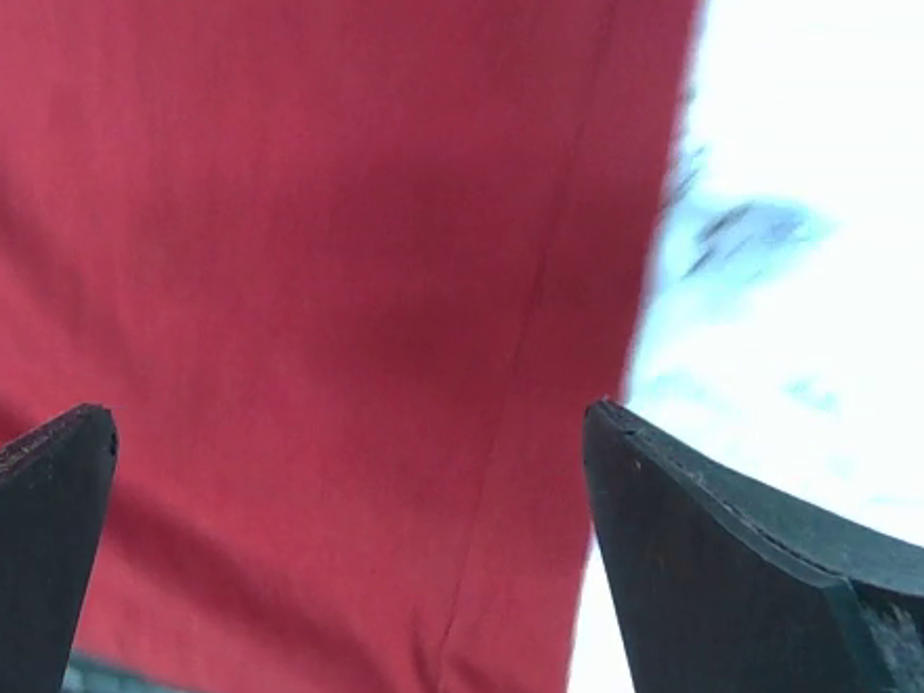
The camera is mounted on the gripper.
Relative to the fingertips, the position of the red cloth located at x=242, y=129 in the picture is higher.
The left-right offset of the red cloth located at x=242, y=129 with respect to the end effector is 2.4 cm to the left.
